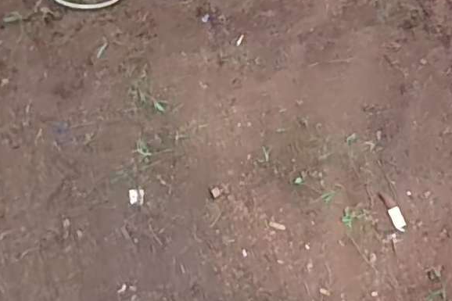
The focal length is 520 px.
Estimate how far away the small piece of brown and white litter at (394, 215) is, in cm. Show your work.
Edge pixels: (385, 194), (403, 232)
Actual size ≈ 10.8 cm
Size in pixels = √((403 − 385)² + (232 − 194)²) = 42 px
Distance from the camera = focal length × actual size ÷ size in pixels = 520 × 10.8 ÷ 42 = 133.7 cm
